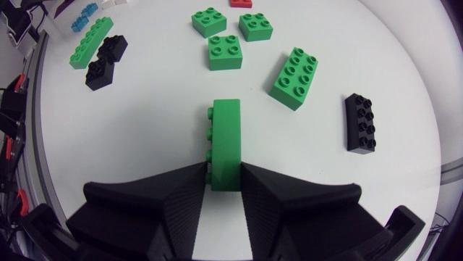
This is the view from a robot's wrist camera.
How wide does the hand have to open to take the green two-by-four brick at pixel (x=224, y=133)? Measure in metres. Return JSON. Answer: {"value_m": 0.019}
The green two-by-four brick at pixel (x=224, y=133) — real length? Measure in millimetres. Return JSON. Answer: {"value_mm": 62}
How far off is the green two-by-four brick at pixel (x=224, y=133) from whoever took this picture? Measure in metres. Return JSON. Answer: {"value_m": 0.110}
